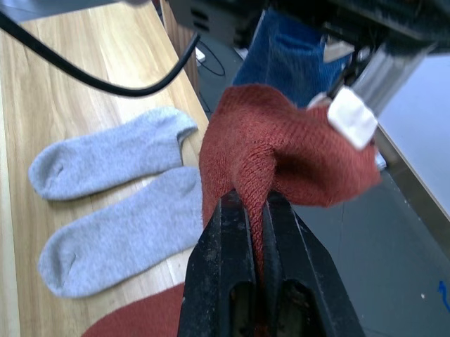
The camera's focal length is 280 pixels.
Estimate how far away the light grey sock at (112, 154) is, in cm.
29.6
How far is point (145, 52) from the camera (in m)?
0.402
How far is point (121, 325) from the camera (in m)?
0.238
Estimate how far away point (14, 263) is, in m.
0.267
